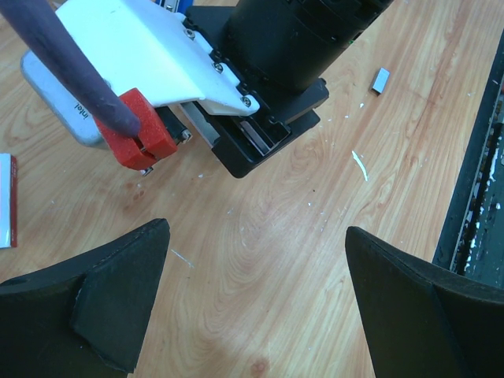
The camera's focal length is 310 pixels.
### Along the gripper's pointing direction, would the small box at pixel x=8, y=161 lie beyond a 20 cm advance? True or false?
false

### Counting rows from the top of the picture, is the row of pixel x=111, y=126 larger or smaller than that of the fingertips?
smaller

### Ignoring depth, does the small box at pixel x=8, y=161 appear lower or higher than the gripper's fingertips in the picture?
higher

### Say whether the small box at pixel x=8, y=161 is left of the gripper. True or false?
true

